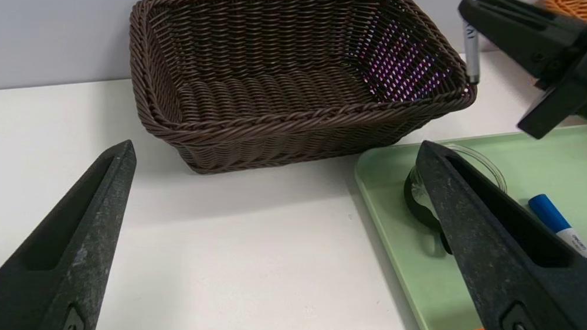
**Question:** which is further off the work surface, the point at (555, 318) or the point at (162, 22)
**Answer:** The point at (555, 318)

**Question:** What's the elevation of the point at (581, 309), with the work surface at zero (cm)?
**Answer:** 24.6 centimeters

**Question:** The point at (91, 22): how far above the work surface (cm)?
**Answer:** 7.6 centimeters

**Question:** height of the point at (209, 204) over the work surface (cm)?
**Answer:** 0.0 centimeters

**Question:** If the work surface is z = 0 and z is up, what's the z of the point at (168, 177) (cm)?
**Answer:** 0.0 centimeters

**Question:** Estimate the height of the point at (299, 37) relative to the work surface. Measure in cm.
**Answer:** 5.2 centimeters

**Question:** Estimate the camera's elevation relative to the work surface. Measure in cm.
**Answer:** 30.9 centimeters

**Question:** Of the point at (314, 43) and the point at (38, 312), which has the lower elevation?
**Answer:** The point at (314, 43)

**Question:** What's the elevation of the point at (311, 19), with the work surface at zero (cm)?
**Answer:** 7.2 centimeters

